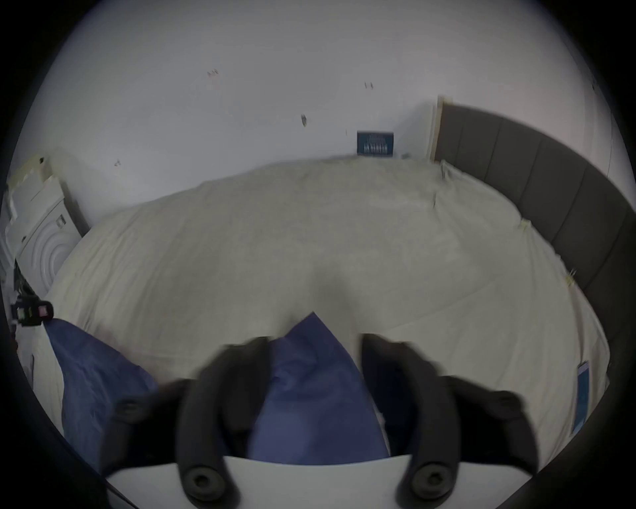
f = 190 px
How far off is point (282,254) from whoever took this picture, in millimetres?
About 300 millimetres.
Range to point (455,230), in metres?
It's about 0.310 metres away.
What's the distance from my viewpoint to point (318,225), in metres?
About 0.349 metres.
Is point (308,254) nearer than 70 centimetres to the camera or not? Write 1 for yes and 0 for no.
1
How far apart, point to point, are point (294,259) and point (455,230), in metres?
Approximately 0.315 metres.
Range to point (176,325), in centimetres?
I'd estimate 20.8 centimetres.
